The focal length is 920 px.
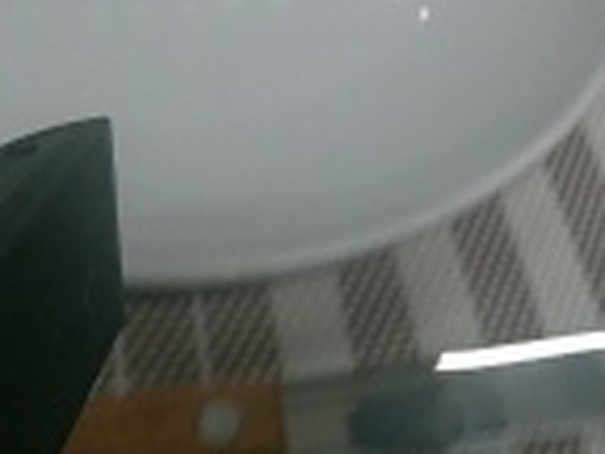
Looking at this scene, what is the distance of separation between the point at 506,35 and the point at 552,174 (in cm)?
3.0

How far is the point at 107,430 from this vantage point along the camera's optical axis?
129 mm

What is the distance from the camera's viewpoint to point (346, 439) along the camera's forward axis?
0.459ft

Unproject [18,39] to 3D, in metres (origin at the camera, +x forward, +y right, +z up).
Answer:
(0.170, -0.052, 0.035)

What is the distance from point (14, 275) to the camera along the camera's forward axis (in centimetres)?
7.7

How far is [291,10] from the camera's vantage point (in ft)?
0.598

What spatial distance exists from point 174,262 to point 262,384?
0.071 ft

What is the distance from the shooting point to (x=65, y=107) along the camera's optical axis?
165mm

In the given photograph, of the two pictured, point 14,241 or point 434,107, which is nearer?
point 14,241

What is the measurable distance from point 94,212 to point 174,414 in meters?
0.047

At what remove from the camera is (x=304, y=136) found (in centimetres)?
16.5

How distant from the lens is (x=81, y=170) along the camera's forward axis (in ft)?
0.295

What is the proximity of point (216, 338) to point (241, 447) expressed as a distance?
0.022 metres

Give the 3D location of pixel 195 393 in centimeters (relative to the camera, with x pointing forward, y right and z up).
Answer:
(13.3, -1.5, -2.3)

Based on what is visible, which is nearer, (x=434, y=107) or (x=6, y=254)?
(x=6, y=254)

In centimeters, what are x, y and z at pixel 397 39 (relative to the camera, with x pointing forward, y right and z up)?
(18.2, 1.9, 3.8)

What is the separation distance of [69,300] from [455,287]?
0.277 feet

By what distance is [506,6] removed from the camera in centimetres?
18.4

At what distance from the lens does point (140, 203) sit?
15.1cm

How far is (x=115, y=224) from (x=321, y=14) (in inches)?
3.80
